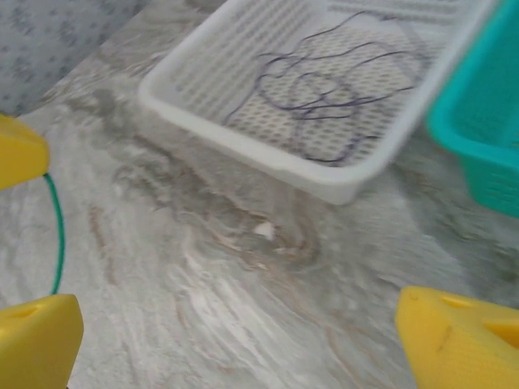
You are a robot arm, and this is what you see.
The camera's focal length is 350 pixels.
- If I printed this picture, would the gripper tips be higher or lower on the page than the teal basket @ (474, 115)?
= lower
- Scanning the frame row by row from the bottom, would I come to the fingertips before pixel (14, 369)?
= no
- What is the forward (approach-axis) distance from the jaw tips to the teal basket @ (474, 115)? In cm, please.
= 20.1
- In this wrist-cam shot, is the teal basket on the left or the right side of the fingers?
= right
